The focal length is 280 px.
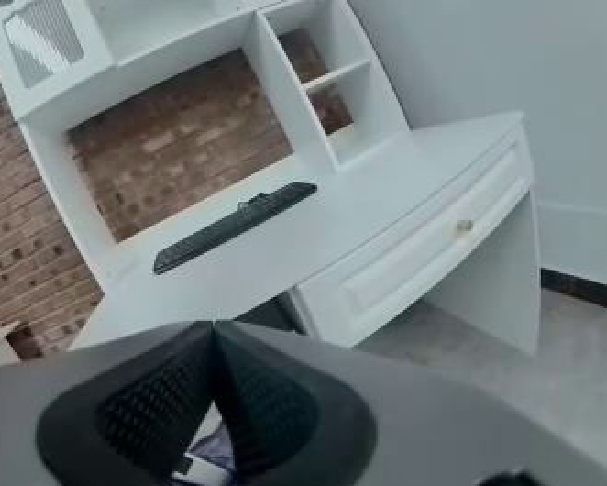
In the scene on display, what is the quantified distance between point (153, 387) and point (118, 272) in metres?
0.778

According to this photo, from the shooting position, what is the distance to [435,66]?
805 mm

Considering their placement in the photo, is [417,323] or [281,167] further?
[417,323]

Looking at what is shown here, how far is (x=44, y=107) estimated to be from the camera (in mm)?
421

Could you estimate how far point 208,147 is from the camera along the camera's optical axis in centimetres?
88.9

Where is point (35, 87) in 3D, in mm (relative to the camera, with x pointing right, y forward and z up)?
(-612, 383, 358)

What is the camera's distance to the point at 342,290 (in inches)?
16.15

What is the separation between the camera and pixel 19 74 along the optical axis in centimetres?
35.2

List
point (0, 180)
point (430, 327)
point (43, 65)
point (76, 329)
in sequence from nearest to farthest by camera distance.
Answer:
point (43, 65), point (0, 180), point (76, 329), point (430, 327)

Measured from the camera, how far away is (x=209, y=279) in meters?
0.477

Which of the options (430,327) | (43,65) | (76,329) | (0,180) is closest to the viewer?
(43,65)

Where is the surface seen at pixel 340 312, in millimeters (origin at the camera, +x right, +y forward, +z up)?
(54, 417, -100)

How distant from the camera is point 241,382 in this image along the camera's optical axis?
0.096 meters

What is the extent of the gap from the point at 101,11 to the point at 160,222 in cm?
75.3

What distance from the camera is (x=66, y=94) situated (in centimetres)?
43.8

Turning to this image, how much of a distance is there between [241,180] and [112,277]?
50.6cm

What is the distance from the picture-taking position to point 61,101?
0.451m

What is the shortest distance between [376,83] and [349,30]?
18.5cm

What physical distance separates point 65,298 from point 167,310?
2.499 feet

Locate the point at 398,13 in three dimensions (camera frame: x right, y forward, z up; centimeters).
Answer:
(37.0, 76.0, 72.1)

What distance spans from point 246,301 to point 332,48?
0.878 m

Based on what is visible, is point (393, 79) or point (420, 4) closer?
point (420, 4)

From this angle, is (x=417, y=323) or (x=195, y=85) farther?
(x=417, y=323)
